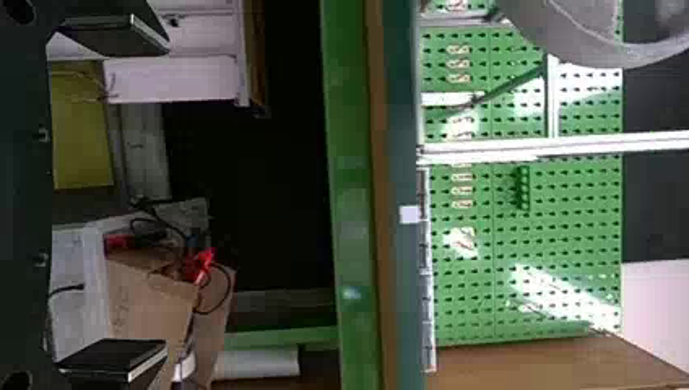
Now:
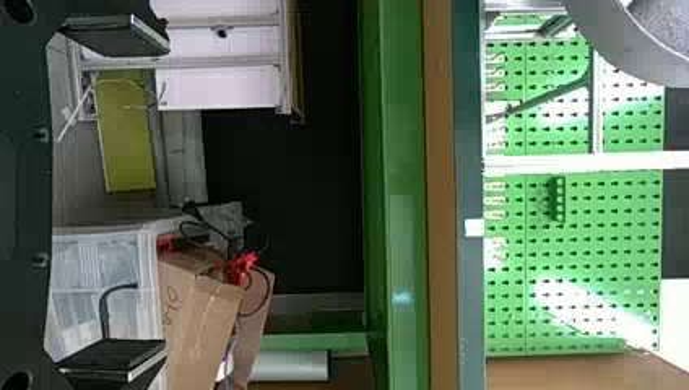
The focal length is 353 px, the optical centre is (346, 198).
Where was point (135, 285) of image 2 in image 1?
[81, 286]
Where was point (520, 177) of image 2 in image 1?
[487, 168]
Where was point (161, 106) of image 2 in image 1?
[112, 99]
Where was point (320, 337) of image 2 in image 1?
[289, 332]
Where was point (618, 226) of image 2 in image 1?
[581, 213]
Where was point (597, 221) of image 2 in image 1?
[561, 209]
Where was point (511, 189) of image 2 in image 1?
[478, 179]
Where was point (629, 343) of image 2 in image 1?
[593, 326]
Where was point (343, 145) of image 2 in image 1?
[310, 138]
